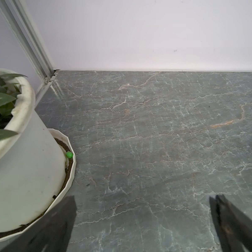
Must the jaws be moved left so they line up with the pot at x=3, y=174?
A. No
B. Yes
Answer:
B. Yes
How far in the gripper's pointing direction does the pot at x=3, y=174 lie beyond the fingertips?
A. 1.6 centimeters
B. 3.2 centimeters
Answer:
B. 3.2 centimeters
